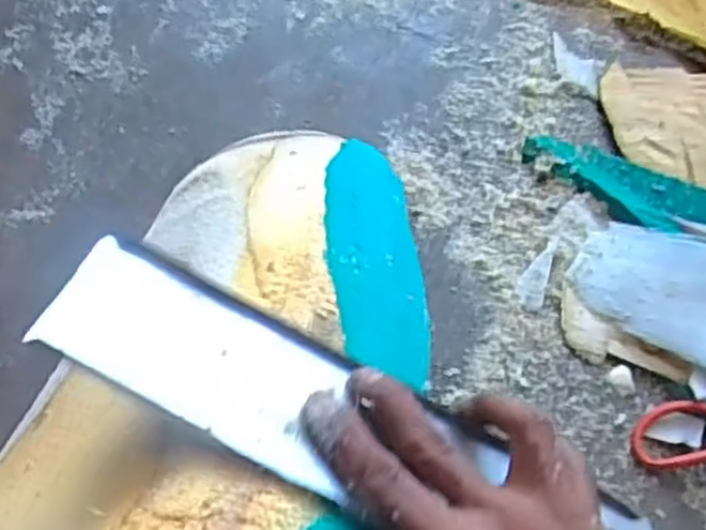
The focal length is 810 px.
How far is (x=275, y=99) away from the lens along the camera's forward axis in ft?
2.62

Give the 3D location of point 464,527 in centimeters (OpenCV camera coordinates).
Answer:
(4.4, 10.4, 32.5)

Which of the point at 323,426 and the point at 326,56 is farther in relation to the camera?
the point at 326,56

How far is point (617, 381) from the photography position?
26.10 inches

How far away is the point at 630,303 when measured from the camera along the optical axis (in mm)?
677

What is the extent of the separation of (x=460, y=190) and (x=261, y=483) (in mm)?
466

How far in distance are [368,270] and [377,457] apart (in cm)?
13.7

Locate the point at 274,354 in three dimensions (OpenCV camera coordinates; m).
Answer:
(-0.037, 0.042, 0.380)

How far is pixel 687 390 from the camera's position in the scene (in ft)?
2.11

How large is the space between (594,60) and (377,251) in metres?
0.47

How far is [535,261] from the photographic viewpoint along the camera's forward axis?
0.71 meters

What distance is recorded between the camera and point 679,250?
0.69m

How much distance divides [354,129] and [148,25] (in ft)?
0.83

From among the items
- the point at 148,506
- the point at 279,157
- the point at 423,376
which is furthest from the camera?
the point at 279,157

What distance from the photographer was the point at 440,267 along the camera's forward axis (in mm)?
714

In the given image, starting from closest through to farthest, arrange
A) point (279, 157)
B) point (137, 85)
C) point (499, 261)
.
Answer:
point (279, 157) → point (499, 261) → point (137, 85)

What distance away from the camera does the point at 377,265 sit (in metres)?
0.47

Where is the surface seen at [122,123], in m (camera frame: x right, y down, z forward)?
(-0.223, -0.137, 0.770)

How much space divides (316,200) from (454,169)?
0.29 m

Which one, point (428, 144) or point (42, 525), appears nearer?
point (42, 525)

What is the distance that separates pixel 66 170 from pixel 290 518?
516mm

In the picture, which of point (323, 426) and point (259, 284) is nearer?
point (323, 426)

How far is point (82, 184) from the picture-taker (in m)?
0.73
